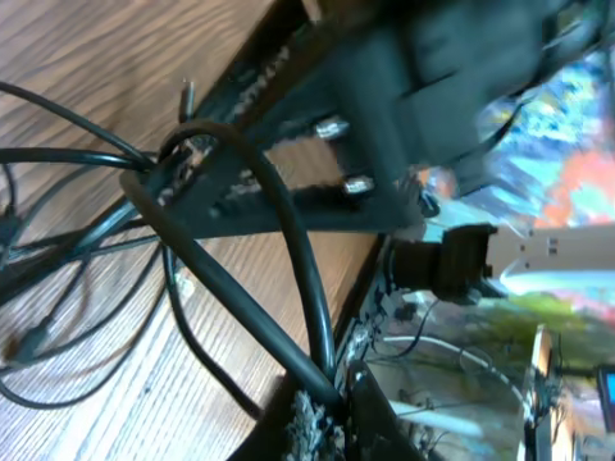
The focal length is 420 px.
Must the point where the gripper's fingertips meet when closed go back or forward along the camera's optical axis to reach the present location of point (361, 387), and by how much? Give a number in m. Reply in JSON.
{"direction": "back", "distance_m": 0.019}

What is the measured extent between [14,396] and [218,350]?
0.147 metres

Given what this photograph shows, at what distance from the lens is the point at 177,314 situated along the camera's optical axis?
331 millimetres

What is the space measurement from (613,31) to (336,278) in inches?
15.30

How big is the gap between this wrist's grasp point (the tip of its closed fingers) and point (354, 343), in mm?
402

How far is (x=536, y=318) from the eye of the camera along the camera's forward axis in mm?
1444

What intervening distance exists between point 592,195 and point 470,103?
109.3 cm

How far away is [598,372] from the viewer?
1264mm

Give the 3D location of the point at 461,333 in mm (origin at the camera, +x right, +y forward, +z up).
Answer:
(628, 1647, -419)

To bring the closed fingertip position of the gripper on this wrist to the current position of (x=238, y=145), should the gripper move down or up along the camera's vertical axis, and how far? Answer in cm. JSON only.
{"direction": "up", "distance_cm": 5.7}

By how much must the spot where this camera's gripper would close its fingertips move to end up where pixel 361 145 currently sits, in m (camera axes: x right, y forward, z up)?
(0.010, 0.025, 0.059)

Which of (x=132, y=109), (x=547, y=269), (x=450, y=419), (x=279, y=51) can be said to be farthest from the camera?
(x=450, y=419)

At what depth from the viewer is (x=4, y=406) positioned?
0.838ft

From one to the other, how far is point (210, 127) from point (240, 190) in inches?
1.02

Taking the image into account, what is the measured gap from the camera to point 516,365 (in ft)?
4.499

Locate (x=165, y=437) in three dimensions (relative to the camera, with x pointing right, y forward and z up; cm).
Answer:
(-11.0, 33.2, -16.2)

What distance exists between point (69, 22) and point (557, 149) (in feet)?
3.259

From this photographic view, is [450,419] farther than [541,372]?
Yes

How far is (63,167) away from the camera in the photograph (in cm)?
27.9

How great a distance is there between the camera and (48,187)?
272 millimetres

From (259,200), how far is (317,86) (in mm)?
47

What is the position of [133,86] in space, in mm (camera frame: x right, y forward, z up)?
(-126, 313, 105)

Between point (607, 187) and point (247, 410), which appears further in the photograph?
point (607, 187)

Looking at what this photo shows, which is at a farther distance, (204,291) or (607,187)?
(607,187)

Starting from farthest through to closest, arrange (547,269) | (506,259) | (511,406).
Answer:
(511,406) > (506,259) > (547,269)

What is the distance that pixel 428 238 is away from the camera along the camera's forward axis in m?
0.629

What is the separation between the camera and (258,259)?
1.327 ft
